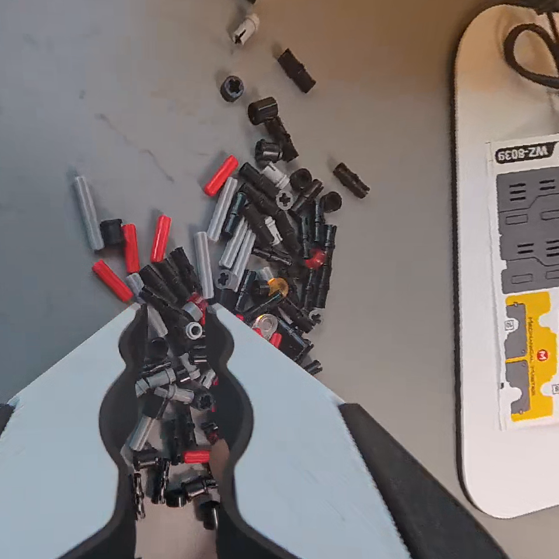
Q1. Tell me the distance from the camera to the surface at [205, 195]. Report lengths in m. Leave out the unit.
A1. 0.17

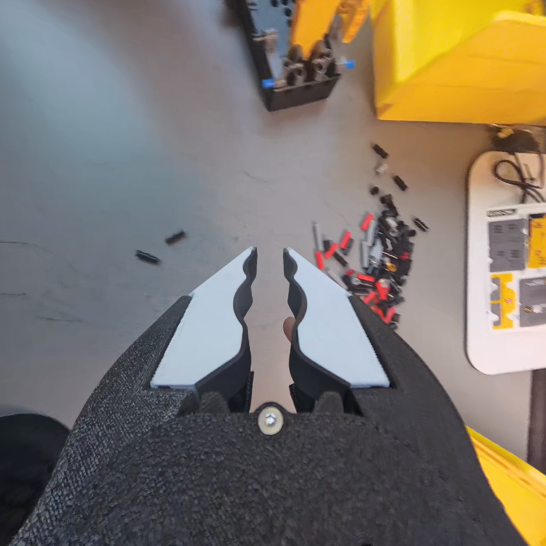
Q2. Tell me the distance from the camera to the surface at [165, 89]. Report lengths in m. Leave out the unit.
A2. 0.18

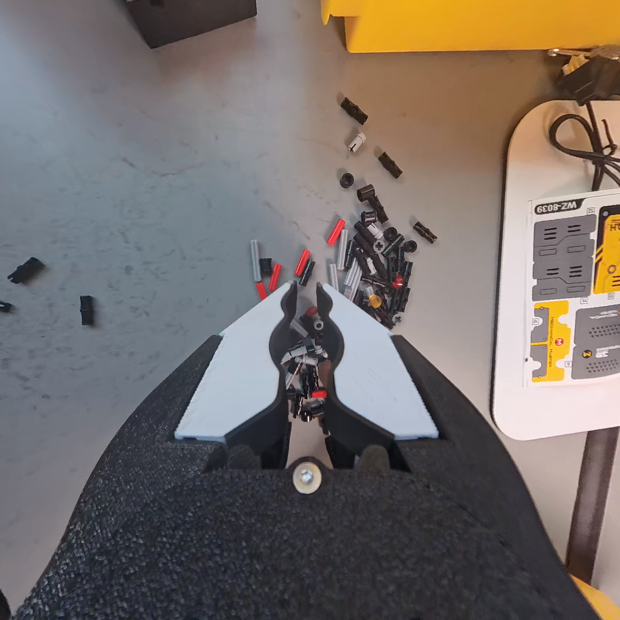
Q3. Tell me the distance from the camera to the surface at [40, 558]. Report lengths in m. Leave out the unit.
A3. 0.17

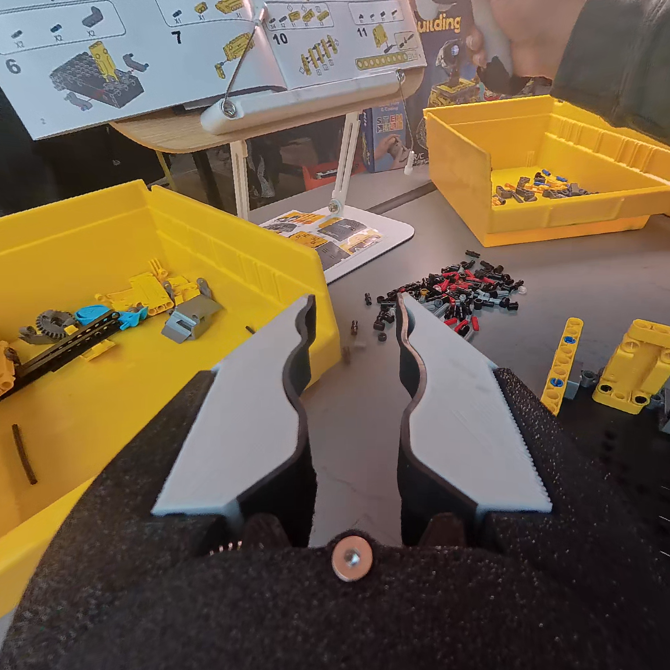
Q4. Tell me the distance from the camera to the surface at [573, 222]. Report lengths in m. Leave out the unit.
A4. 0.35

